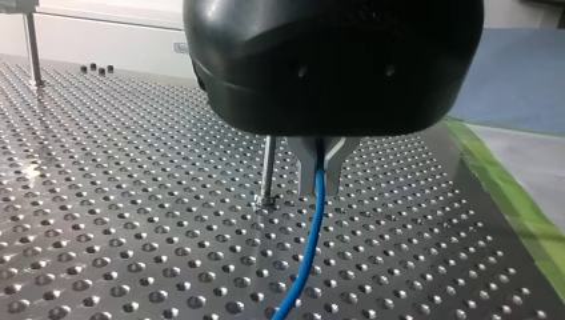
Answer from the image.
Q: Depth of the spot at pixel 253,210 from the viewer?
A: 30.2 cm.
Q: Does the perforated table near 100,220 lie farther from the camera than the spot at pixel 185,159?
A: Nope.
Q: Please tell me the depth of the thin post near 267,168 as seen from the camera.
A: 30.3 cm.
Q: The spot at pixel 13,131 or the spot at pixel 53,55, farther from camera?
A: The spot at pixel 53,55.
